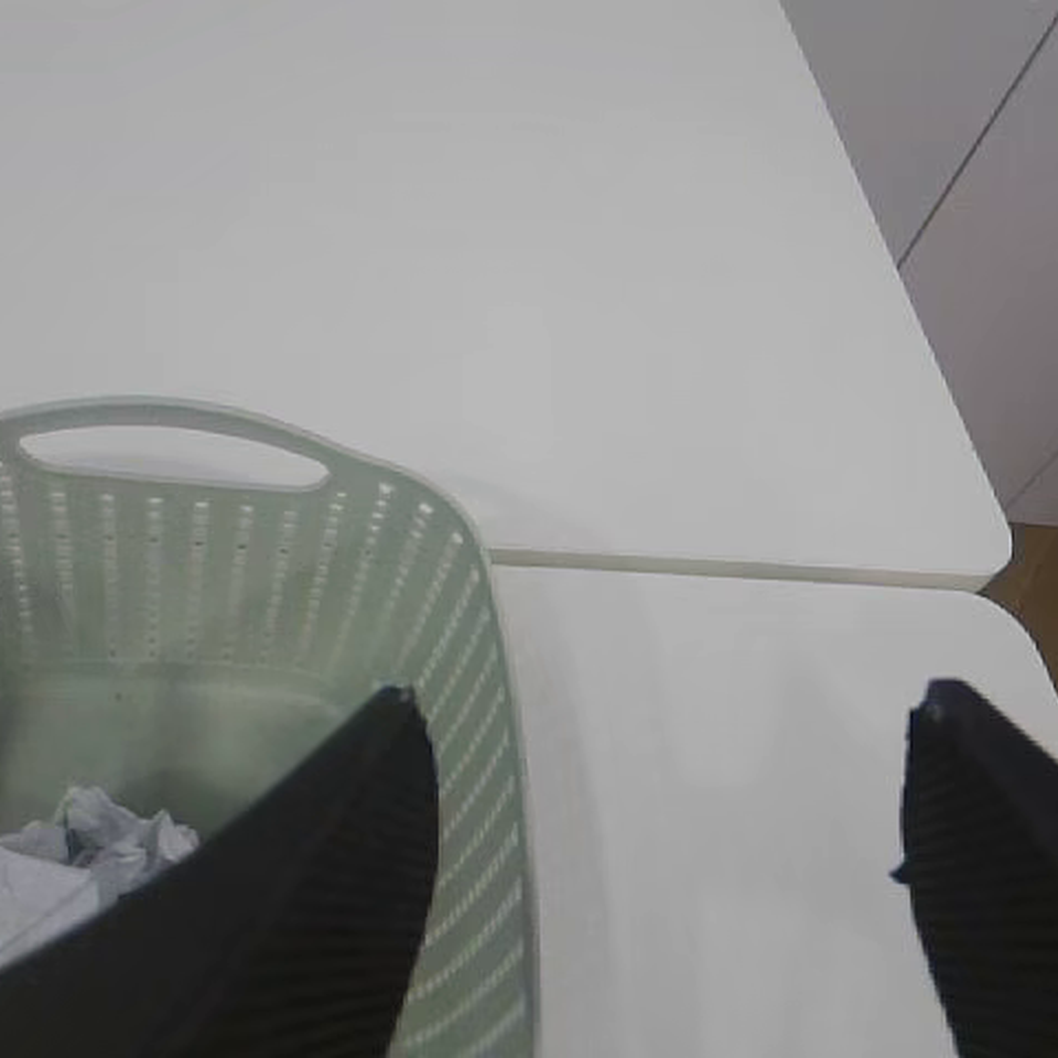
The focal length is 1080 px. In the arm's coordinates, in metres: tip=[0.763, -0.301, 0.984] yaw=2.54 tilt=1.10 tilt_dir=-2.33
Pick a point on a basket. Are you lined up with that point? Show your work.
Basket: at (254, 664)
Going straight down, the gripper lands at: (442, 1023)
Offset right in the image ≈ -0.060 m
Offset up in the image ≈ 0.102 m
Image right, in the arm's axes = (cos(yaw), sin(yaw)) = (cos(2.54), sin(2.54)) = (-0.824, 0.566)
Image up, in the arm's axes = (-sin(yaw), cos(yaw)) = (-0.566, -0.824)
Move = offset right * image right + offset up * image up = -0.060 * (-0.824, 0.566) + 0.102 * (-0.566, -0.824) = (-0.008, -0.118) m
New position = tip + move = (0.763, -0.301) + (-0.008, -0.118) = (0.755, -0.419) m
Length of the move = sqrt((-0.008)^2 + (-0.118)^2) = 0.118 m
Lined up (within 0.02 m)? 0.118 >= 0.02, so no
